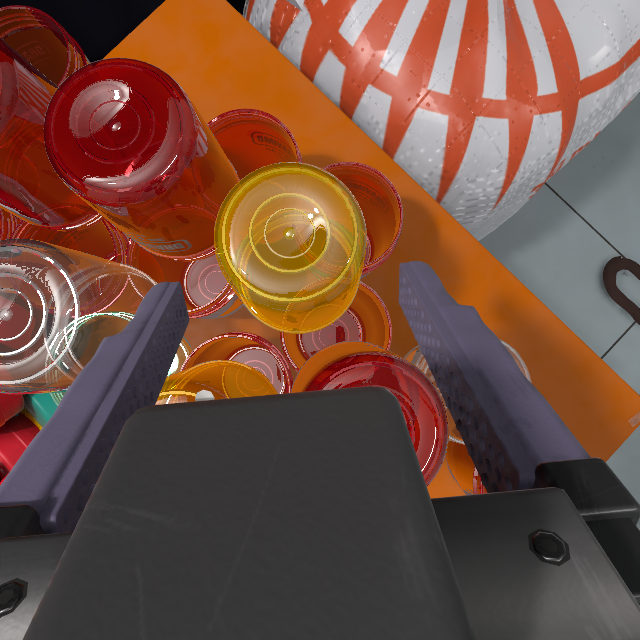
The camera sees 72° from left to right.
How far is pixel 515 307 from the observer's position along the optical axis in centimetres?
41.0

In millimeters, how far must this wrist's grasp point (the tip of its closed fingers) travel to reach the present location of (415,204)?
284

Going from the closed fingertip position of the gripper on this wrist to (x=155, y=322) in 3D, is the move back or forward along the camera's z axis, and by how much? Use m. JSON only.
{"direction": "back", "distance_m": 0.032}

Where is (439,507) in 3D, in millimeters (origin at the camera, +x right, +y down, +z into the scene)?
(17, 26, 61)

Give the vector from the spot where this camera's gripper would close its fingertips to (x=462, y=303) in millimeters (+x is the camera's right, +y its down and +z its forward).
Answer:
(142, -5, 241)

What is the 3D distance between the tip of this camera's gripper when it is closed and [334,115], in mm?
312

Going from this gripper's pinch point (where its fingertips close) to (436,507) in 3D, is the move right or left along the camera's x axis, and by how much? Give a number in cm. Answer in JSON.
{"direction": "right", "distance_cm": 2.7}

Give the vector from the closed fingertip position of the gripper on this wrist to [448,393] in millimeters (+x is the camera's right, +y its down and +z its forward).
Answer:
(44, 30, -54)

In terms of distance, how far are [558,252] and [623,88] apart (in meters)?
0.69

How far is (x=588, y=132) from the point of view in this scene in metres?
0.55

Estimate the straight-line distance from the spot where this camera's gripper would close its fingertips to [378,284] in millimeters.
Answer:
251

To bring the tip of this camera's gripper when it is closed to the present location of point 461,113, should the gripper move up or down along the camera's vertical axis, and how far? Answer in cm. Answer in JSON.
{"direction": "up", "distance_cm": 20.9}

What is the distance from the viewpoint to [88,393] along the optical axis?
0.346 feet

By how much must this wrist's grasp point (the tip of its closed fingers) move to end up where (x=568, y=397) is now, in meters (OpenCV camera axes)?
(0.238, 0.082, 0.237)

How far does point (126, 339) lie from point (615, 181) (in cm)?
137.9

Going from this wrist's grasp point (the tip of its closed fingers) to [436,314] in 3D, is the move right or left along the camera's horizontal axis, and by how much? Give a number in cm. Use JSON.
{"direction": "right", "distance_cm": 4.4}

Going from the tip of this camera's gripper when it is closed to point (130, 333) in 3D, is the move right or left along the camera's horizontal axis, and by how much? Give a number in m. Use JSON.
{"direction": "left", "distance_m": 0.045}

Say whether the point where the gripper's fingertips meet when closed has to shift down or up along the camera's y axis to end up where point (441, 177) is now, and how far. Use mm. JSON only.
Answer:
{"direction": "up", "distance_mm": 154}

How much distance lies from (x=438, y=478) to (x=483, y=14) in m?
0.47

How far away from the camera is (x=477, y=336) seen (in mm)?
116
